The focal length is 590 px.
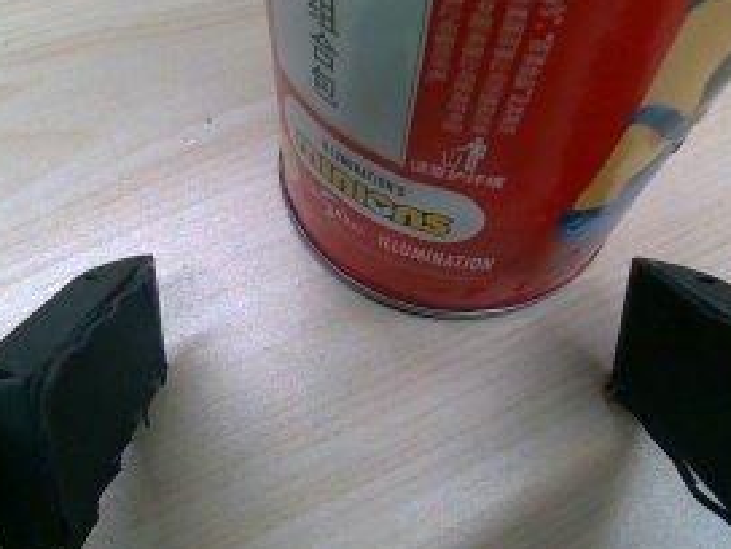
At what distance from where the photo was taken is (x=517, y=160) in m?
0.070

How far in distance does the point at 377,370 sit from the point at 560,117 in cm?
6.0

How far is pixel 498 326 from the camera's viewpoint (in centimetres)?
11.3

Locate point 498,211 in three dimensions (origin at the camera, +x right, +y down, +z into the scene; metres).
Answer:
(0.018, -0.009, 0.080)

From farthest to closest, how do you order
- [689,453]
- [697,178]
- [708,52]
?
[697,178] > [689,453] > [708,52]

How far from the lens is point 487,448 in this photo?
0.338ft

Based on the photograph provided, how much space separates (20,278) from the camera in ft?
0.369

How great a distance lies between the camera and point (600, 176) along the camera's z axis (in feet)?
0.247

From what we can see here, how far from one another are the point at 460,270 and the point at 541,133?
3.3 centimetres

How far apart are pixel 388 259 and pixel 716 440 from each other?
0.052 meters

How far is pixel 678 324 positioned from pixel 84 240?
10.7 cm

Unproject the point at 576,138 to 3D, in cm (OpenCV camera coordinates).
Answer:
(2.4, -1.5, 6.7)

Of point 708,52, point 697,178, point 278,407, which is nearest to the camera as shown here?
point 708,52

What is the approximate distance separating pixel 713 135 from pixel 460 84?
0.104 m

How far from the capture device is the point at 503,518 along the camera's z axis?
9.8cm

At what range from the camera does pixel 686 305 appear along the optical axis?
8.1 cm

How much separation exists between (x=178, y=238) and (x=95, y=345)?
0.053 m

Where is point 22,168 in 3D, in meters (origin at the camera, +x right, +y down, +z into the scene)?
(-0.075, -0.023, 0.124)

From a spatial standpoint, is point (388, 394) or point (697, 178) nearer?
point (388, 394)

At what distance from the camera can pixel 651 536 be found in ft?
0.322

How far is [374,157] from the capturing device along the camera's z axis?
0.076m

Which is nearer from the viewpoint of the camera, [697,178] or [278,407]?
[278,407]
